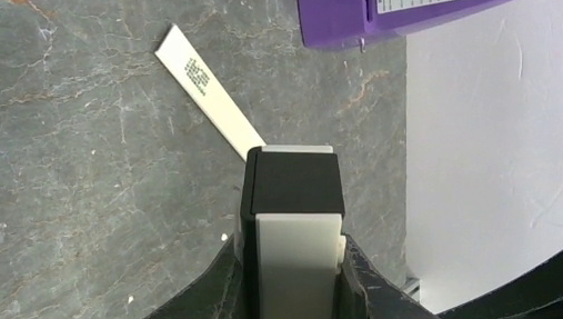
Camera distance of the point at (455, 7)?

442 mm.

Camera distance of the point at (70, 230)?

273 mm.

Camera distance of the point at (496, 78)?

761 mm.

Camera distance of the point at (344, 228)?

577 mm.

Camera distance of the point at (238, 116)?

399 mm.

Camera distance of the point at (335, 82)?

557 mm.

